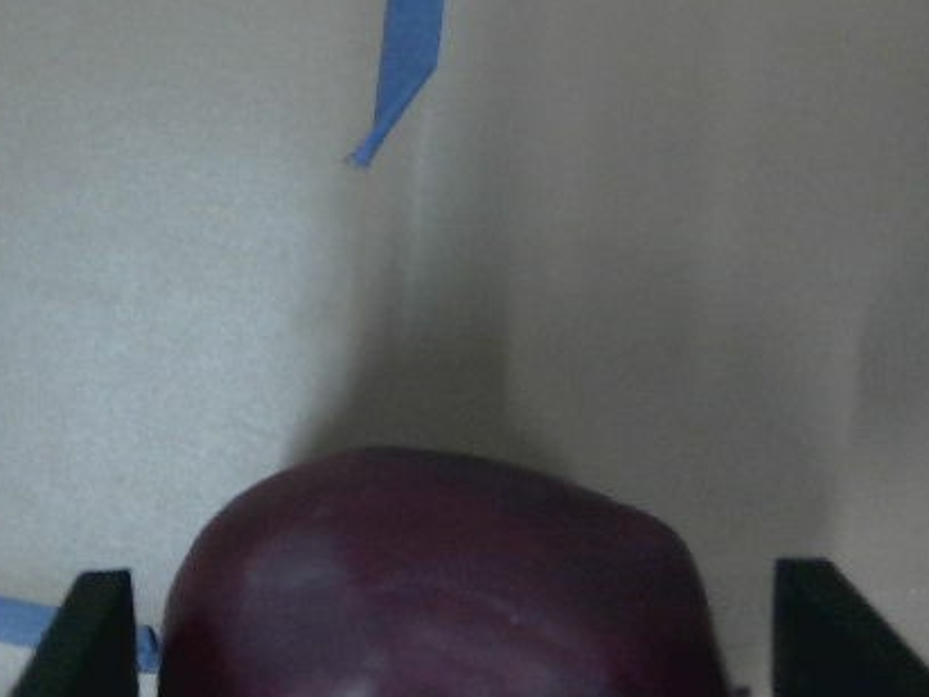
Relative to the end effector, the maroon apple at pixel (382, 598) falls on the left.
